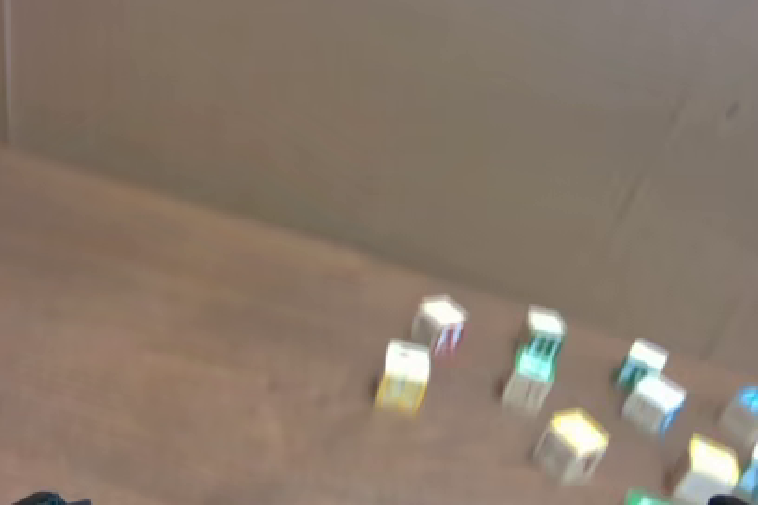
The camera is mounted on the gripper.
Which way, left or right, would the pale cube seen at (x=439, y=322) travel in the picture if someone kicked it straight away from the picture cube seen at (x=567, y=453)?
left

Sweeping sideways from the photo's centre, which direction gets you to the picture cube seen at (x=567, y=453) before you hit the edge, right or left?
right

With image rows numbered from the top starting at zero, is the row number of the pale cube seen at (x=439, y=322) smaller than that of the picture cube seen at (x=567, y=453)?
yes

